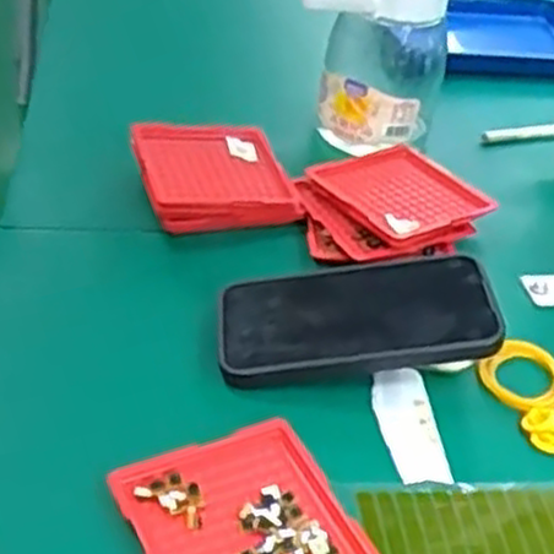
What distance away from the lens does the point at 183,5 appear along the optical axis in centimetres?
150.3

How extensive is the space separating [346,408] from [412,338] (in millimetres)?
53

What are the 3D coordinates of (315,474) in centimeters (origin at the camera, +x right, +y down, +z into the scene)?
(2.0, 10.1, 45.8)

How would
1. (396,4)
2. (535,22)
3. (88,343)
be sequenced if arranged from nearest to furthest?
(88,343) → (396,4) → (535,22)

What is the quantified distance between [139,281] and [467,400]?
0.210m

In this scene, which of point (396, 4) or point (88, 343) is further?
point (396, 4)

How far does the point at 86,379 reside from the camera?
48.3 cm

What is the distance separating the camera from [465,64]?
817 millimetres

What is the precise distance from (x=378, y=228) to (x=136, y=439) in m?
0.217

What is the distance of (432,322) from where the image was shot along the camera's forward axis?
1.654ft

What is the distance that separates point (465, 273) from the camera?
0.530 m

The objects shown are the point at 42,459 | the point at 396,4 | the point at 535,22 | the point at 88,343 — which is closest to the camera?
the point at 42,459

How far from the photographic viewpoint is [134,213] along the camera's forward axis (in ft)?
2.011

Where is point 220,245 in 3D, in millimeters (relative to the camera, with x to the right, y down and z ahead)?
(-38, -21, 597)

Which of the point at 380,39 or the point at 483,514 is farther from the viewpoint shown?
the point at 380,39

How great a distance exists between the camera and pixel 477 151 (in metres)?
0.751

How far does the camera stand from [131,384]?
1.591ft

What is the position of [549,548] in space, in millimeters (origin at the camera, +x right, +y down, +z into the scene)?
(136, 135, 450)

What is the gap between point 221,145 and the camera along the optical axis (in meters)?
0.651

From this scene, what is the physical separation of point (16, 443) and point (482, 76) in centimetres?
55.7

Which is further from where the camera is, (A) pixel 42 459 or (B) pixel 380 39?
(B) pixel 380 39

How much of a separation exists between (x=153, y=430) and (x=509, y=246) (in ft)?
0.977

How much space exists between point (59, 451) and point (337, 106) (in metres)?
0.368
